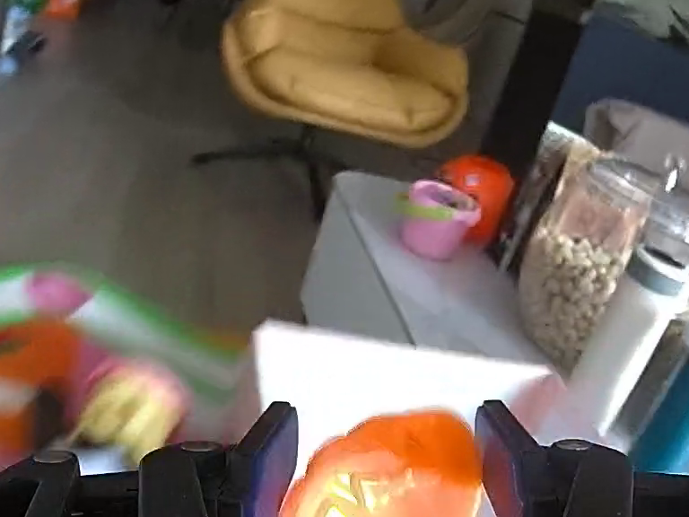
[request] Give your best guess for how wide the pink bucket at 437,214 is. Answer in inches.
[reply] Probably around 4.4in.
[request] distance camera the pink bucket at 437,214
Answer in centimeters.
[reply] Maybe 100.1cm.
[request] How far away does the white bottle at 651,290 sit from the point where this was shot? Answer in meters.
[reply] Around 0.622m.
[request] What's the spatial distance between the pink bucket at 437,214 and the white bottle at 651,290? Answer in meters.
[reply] Around 0.431m, point to point.
